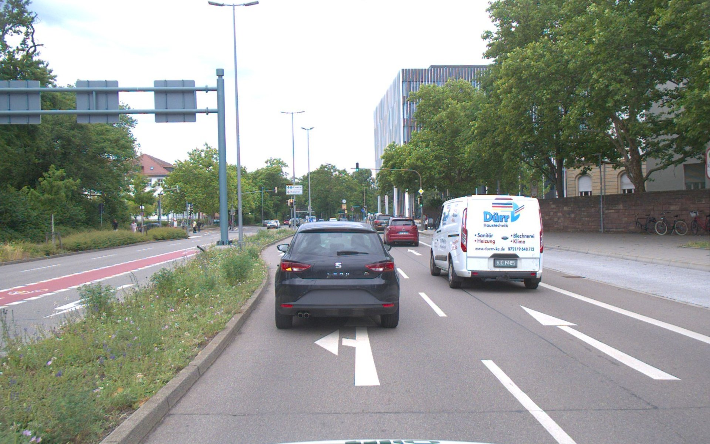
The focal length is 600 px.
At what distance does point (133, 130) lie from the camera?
6580cm

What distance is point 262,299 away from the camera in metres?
11.2

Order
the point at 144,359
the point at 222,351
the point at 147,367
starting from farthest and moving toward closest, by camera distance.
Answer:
1. the point at 222,351
2. the point at 144,359
3. the point at 147,367

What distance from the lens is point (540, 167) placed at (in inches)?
1902

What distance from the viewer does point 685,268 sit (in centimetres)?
1662

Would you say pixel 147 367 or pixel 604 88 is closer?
pixel 147 367

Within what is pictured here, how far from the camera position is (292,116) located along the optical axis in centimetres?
6432

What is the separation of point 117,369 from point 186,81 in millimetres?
22725

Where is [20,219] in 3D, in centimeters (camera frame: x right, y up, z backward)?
(-2243, -6, -3938)

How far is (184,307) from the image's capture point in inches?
361

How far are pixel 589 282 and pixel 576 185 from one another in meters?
51.5

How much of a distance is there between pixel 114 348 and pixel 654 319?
25.3 ft

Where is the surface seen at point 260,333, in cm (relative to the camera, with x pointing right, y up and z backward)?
(-135, -147, -802)

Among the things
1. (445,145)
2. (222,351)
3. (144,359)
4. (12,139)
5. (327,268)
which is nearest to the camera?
(144,359)

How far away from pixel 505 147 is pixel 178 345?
132 feet

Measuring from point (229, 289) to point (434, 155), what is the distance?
172 ft

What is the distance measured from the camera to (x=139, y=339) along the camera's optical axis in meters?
6.70

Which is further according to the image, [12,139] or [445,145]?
[445,145]

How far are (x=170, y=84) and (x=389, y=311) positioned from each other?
21.8 metres

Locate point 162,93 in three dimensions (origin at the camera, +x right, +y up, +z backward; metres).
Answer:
(-8.65, 5.20, -25.99)

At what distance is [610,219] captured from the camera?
1405 inches

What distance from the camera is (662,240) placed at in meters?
26.5

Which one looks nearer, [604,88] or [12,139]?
[604,88]
